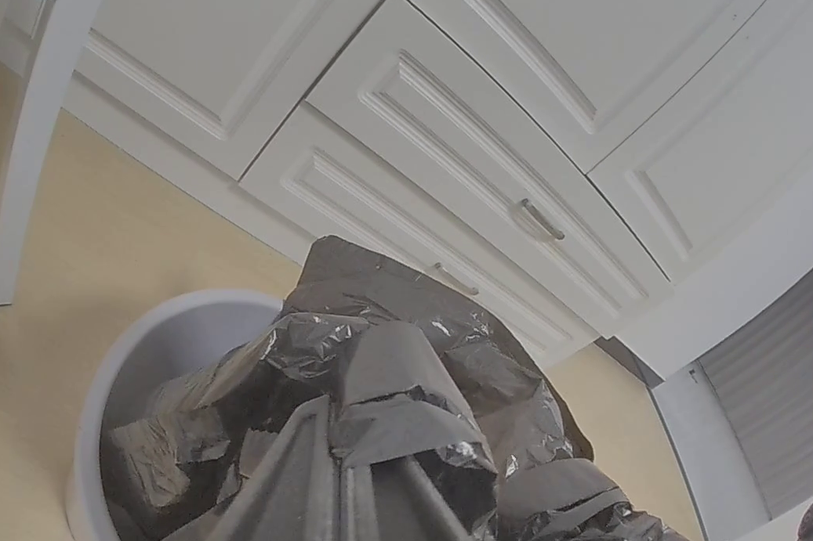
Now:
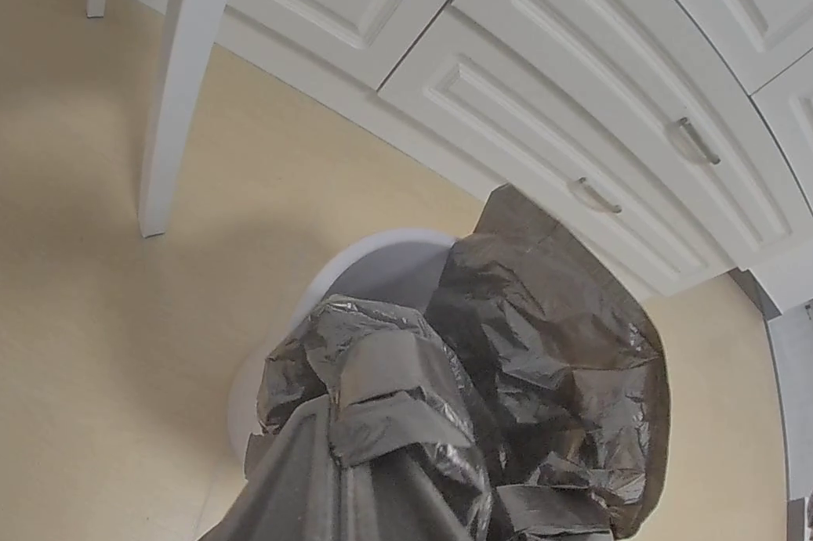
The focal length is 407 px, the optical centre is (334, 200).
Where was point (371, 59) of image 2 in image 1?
[232, 150]
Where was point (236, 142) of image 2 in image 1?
[95, 222]
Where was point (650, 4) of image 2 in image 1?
[483, 97]
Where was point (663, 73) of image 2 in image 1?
[501, 159]
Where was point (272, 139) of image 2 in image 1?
[132, 223]
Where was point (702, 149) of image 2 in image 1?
[546, 227]
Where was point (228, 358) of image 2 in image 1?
[70, 439]
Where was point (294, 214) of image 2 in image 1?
[148, 297]
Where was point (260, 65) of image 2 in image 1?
[128, 151]
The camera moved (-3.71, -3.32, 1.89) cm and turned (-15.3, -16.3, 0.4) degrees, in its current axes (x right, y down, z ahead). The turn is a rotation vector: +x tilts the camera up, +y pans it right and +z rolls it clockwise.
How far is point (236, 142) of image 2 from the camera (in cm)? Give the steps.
In image 1: (95, 222)
Lens distortion: too large to triangulate
Estimated depth ≈ 54.6 cm
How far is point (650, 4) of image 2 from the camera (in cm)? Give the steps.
In image 1: (483, 97)
Lens distortion: too large to triangulate
Estimated depth ≈ 36.3 cm
